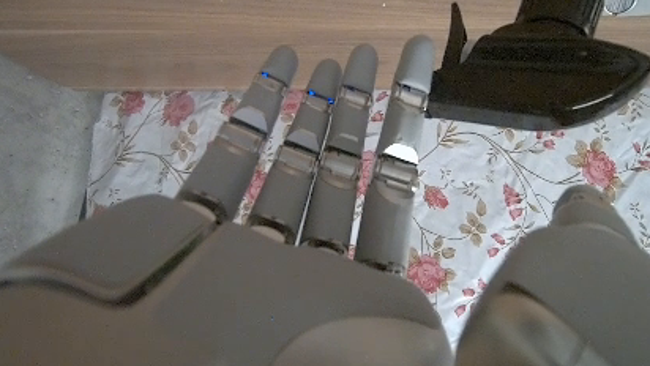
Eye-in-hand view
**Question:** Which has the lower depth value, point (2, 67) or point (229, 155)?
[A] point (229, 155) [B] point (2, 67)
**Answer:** A

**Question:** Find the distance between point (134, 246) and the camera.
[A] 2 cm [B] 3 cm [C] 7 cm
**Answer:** C

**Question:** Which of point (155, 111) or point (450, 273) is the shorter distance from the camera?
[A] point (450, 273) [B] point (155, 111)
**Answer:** A

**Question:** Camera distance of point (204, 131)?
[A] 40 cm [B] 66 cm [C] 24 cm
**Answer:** B

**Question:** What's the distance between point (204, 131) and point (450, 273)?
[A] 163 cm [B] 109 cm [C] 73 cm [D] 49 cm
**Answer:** D

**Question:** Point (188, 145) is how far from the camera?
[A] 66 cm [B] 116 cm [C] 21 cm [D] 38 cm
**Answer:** A

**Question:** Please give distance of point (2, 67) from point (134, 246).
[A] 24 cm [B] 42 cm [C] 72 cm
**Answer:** C

